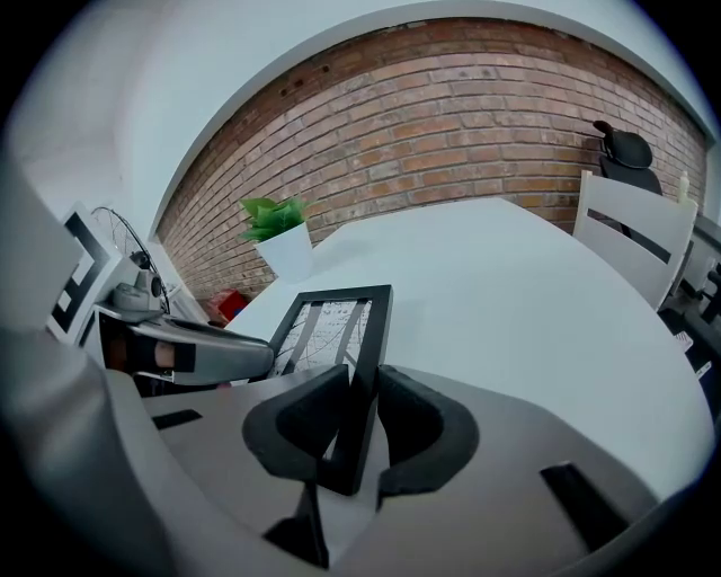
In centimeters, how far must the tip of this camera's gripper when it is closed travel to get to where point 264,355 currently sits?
6.2

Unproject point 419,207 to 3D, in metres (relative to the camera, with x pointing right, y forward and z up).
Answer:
(0.224, 0.592, 0.289)

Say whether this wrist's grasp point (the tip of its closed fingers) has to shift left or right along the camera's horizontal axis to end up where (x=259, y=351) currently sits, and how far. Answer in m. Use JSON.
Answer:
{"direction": "left", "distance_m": 0.063}

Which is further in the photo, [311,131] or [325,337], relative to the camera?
[311,131]

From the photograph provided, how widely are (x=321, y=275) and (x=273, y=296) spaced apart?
102 mm

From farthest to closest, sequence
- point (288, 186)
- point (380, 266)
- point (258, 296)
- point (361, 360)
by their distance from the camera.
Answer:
point (288, 186) > point (258, 296) > point (380, 266) > point (361, 360)

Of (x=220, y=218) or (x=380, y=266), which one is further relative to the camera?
(x=220, y=218)

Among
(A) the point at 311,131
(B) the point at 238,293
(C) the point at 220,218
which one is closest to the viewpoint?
(A) the point at 311,131

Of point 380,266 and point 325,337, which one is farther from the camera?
point 380,266

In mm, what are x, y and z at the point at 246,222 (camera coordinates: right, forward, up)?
(-656, 848, 358)

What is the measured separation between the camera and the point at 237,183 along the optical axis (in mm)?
722

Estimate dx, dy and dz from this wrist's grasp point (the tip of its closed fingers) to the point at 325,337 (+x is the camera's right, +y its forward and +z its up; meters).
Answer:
(-0.021, 0.027, 0.010)

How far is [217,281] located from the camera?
4.298 feet

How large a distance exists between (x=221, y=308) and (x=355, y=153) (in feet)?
4.366

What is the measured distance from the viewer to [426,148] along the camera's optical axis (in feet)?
1.542

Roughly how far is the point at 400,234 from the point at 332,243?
203mm

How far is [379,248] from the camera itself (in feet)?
1.115

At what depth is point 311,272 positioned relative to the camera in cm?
33.2

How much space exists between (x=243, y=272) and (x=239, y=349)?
1276 millimetres

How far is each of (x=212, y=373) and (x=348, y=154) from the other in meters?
0.719

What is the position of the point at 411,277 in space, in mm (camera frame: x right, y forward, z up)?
(67, 216, 9)

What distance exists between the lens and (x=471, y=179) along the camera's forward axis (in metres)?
0.481

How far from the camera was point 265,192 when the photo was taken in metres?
0.718

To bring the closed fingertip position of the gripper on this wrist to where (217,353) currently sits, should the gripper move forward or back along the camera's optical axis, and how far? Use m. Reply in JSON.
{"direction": "back", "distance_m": 0.028}

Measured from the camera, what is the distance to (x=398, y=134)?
0.468m

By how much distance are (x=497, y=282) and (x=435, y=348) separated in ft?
0.359

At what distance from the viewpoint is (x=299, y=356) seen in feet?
0.433
